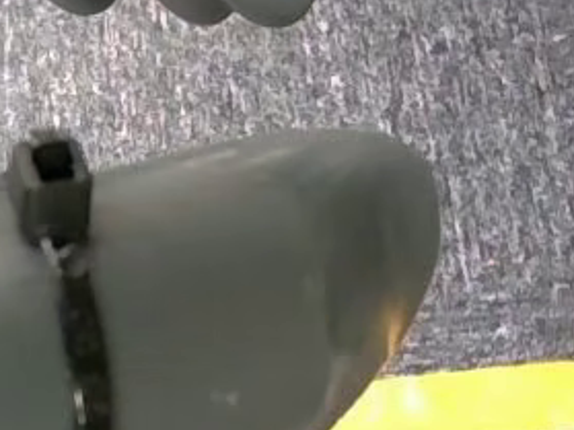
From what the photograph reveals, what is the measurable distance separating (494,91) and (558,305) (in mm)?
147

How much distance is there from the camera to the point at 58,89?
29.58 inches

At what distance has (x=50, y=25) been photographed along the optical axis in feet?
2.51

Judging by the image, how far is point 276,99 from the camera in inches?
27.05

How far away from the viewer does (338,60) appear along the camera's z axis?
678mm

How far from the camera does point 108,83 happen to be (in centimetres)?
73.8

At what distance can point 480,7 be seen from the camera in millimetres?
653

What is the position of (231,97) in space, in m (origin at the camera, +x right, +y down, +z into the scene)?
(-0.045, -0.091, 0.700)

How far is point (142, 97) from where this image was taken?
0.72 metres

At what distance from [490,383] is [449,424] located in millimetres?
37

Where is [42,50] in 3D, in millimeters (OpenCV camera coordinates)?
(-216, -147, 763)

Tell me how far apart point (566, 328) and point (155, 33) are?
0.38m

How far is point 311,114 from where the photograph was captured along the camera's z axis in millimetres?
676

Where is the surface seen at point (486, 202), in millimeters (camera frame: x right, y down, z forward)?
(126, -8, 626)

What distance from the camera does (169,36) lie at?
2.384 ft

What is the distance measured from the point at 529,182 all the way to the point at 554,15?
0.11 metres
